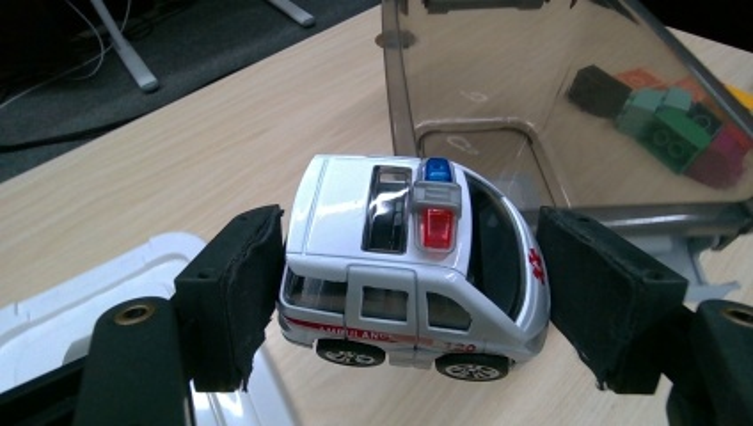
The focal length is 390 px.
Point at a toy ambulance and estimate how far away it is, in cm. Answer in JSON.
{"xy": [412, 267], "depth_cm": 7.6}
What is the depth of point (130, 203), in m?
0.332
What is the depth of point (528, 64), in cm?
33.7
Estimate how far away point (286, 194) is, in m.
0.331
